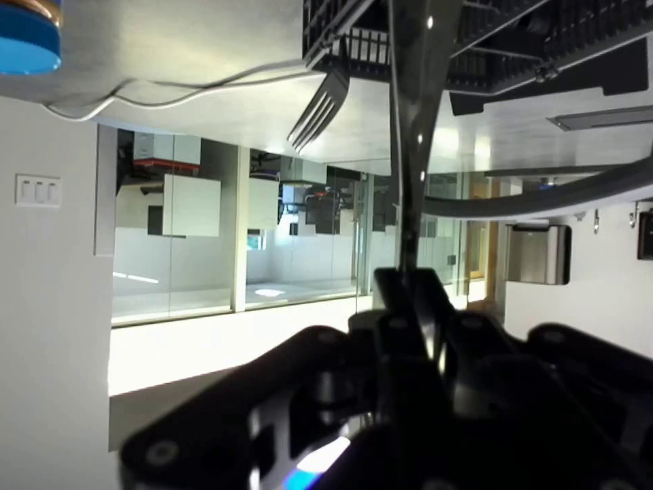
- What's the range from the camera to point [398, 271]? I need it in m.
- 0.16 m
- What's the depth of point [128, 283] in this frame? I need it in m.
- 4.27 m
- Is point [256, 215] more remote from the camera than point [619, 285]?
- yes
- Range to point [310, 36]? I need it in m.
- 0.32 m
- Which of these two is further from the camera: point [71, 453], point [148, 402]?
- point [148, 402]
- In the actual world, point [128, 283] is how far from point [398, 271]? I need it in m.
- 4.47 m
